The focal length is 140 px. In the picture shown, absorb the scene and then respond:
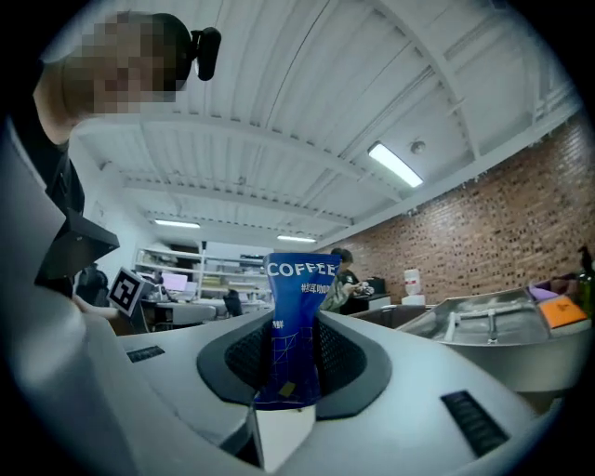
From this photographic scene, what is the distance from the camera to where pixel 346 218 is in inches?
180.53

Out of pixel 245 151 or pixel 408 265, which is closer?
pixel 245 151

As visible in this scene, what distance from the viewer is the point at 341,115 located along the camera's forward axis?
5.022 ft

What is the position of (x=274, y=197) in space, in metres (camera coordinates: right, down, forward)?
(-0.493, -1.049, 3.503)

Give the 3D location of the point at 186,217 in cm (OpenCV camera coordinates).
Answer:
(-384.3, -75.8, 426.3)

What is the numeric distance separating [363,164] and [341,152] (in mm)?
555

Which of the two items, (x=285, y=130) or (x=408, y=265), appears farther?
(x=408, y=265)

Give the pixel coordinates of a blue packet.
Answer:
[296, 325]

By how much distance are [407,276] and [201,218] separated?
20.722 feet

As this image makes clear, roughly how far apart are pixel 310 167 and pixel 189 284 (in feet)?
14.33

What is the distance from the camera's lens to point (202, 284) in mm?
3905

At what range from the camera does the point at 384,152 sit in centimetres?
154.2

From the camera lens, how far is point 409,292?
7.738 ft

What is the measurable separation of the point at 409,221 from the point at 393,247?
2.508 ft

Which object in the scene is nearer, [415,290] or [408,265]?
[415,290]

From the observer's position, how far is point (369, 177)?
2568 millimetres

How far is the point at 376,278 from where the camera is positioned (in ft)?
10.86

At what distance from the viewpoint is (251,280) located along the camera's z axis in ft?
15.60
